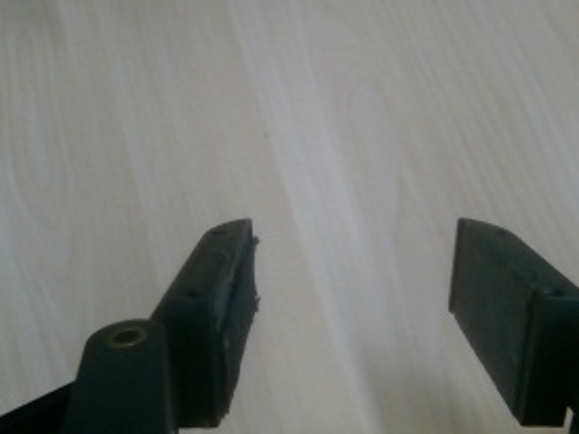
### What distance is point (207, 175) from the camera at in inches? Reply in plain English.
The camera is 10.5 in from point (207, 175).

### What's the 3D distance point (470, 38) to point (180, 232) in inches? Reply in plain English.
They're about 9.1 in apart.

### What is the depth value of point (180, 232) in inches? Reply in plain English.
Roughly 10.0 in from the viewpoint.

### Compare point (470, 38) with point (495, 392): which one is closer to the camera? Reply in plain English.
I'd say point (495, 392).

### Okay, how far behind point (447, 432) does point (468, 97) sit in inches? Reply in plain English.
Point (468, 97) is 2.4 in farther back.

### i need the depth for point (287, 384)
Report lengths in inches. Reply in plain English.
Depth: 9.2 in.

